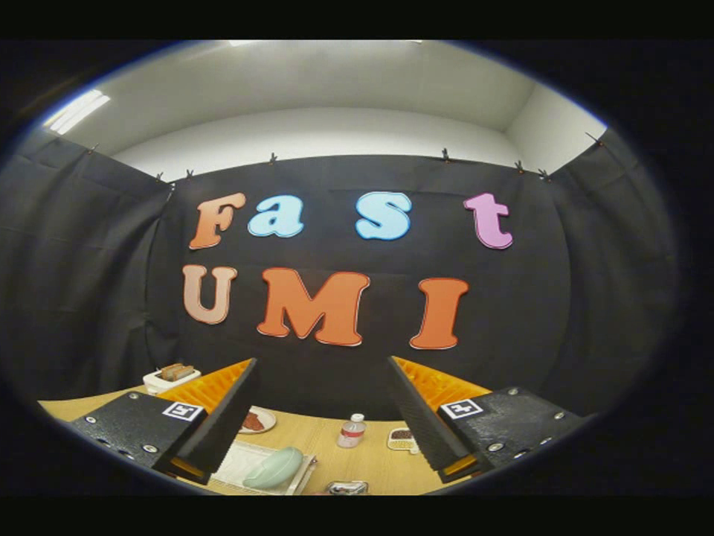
[request] What's the distance from my viewpoint to the spot at <393, 200>? Answer in a sentence.
[reply] The spot at <393, 200> sits 79.1 centimeters from the camera.
[request] camera to the spot at <256, 179> distance pls
Answer in a sentence.
[reply] The spot at <256, 179> is at a depth of 82.7 centimeters.
[request] Estimate how far from the lens the white container located at <169, 376> is. Answer in a sentence.
[reply] In camera coordinates, the white container located at <169, 376> has a depth of 41.5 centimeters.
[request] please estimate depth for the round dish located at <258, 421>
Answer in a sentence.
[reply] The camera sees the round dish located at <258, 421> at a depth of 50.9 centimeters.
[request] Give the 3D distance separating the spot at <393, 200> and the round dish located at <258, 421>. Answer in a sentence.
[reply] The segment joining the spot at <393, 200> and the round dish located at <258, 421> has a length of 97.5 centimeters.
[request] How far from the camera would you say the spot at <182, 272> is? Answer in a sentence.
[reply] Judging by eye, the spot at <182, 272> is 76.7 centimeters from the camera.
[request] Determine whether the spot at <271, 282> is positioned at a distance of less than 160 centimeters from the camera. Yes or no?
[reply] Yes.
